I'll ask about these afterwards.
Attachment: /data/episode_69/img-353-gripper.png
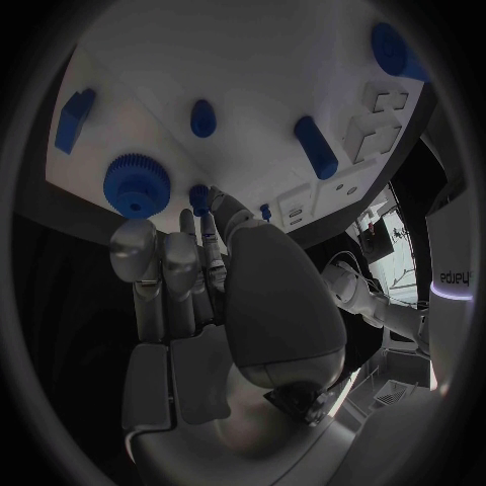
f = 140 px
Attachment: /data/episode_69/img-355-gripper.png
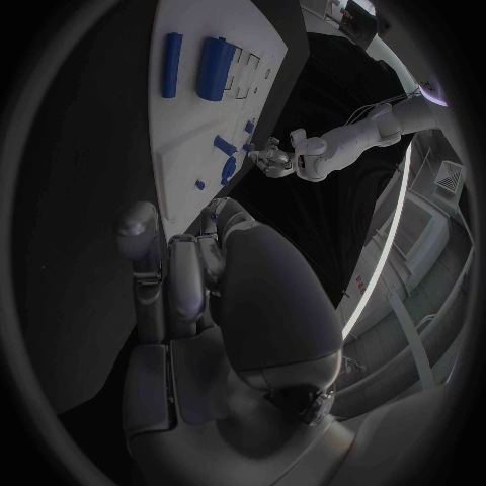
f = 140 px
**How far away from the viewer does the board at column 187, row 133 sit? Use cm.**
Approximately 15.6 cm.

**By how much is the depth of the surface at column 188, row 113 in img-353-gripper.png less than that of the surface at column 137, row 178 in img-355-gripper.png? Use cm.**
7.2 cm.

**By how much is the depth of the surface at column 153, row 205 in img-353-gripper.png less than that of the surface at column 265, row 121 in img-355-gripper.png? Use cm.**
34.8 cm.

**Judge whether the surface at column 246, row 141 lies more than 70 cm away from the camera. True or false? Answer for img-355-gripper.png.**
False.

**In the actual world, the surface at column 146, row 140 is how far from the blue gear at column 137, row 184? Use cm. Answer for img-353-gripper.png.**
Approximately 2.8 cm.

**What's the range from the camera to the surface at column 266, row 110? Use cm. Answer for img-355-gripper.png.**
Approximately 39.1 cm.

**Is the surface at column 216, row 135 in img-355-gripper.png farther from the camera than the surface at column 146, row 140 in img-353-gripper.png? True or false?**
True.

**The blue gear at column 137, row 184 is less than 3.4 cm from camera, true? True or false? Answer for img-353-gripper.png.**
False.

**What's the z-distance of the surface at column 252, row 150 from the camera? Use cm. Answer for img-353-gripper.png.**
Approximately 9.7 cm.

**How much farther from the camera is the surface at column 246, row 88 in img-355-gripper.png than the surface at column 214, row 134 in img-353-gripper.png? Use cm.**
10.0 cm.

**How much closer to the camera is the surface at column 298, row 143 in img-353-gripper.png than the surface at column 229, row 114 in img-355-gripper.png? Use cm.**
11.6 cm.

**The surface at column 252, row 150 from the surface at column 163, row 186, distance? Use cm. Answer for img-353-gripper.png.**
Approximately 7.6 cm.

